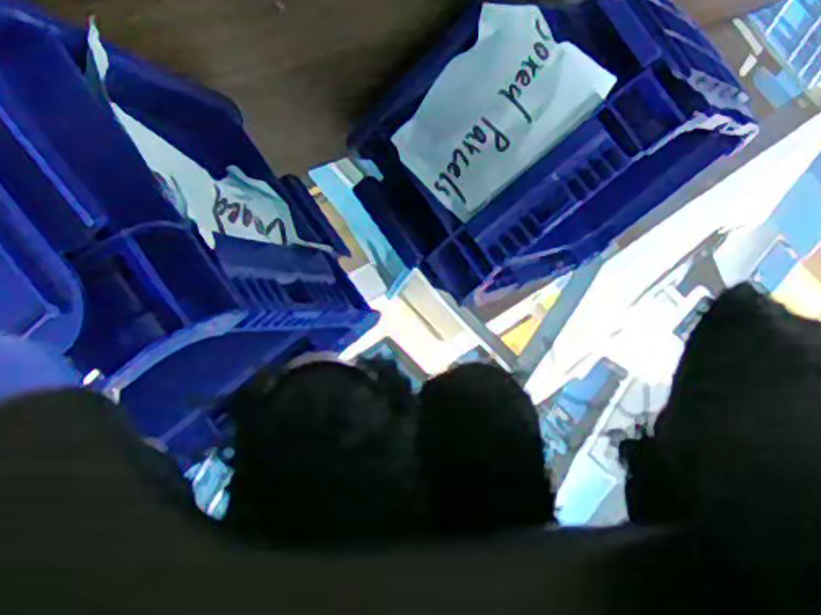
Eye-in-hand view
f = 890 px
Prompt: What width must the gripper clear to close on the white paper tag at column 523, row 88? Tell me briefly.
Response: The white paper tag at column 523, row 88 measures 8cm across.

